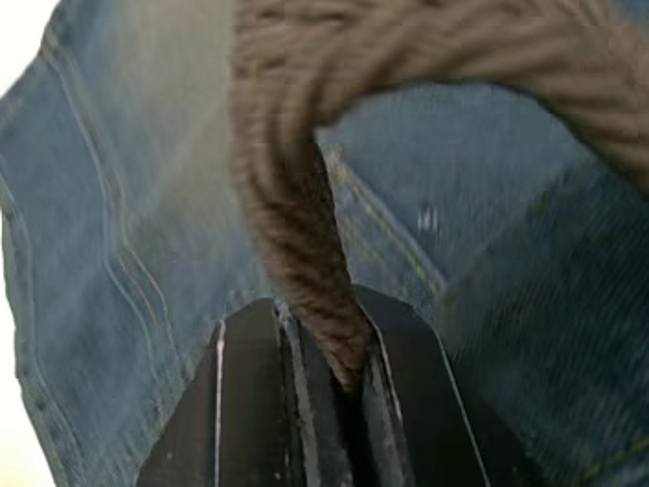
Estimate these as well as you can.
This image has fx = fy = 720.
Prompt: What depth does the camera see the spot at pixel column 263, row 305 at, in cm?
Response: Approximately 7.9 centimetres

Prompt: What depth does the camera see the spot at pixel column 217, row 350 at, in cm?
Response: Approximately 7.2 centimetres

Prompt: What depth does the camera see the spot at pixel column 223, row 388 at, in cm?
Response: Approximately 6.6 centimetres

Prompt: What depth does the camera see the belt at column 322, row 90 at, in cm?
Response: Approximately 6.0 centimetres

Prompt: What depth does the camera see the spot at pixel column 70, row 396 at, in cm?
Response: Approximately 24.9 centimetres

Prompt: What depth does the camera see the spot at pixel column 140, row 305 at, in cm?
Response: Approximately 22.7 centimetres

